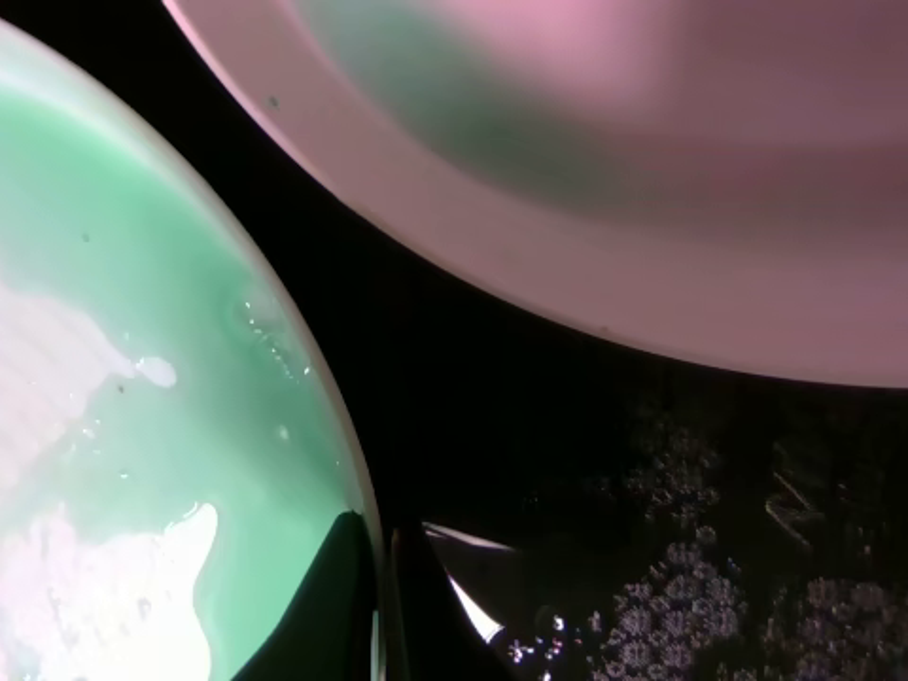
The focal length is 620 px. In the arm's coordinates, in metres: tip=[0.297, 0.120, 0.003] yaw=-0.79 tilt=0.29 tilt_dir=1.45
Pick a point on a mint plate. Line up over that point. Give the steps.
Mint plate: at (14, 379)
Going straight down, the gripper lands at: (372, 539)
Error right in the picture ~ -0.067 m
Error up in the picture ~ 0.023 m
Picture right, in the arm's axes = (cos(yaw), sin(yaw)) = (cos(-0.79), sin(-0.79)) = (0.704, -0.710)
Picture up, in the arm's axes = (-sin(yaw), cos(yaw)) = (0.710, 0.704)
Move = error right * picture right + error up * picture up = -0.067 * (0.704, -0.710) + 0.023 * (0.710, 0.704) = (-0.031, 0.064) m
Target = tip + move = (0.297, 0.120) + (-0.031, 0.064) = (0.266, 0.184) m
Distance to move = sqrt((-0.031)**2 + 0.064**2) = 0.071 m
Lined up already (within 0.02 m)? 0.071 >= 0.02, so no
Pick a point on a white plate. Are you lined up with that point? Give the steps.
White plate: at (619, 154)
Going straight down, the gripper lands at: (372, 539)
Error right in the picture ~ 0.034 m
Error up in the picture ~ 0.061 m
Picture right, in the arm's axes = (cos(yaw), sin(yaw)) = (cos(-0.79), sin(-0.79)) = (0.704, -0.710)
Picture up, in the arm's axes = (-sin(yaw), cos(yaw)) = (0.710, 0.704)
Move = error right * picture right + error up * picture up = 0.034 * (0.704, -0.710) + 0.061 * (0.710, 0.704) = (0.067, 0.019) m
Target = tip + move = (0.297, 0.120) + (0.067, 0.019) = (0.364, 0.139) m
Distance to move = sqrt(0.067**2 + 0.019**2) = 0.070 m
Lined up (within 0.02 m)? 0.070 >= 0.02, so no
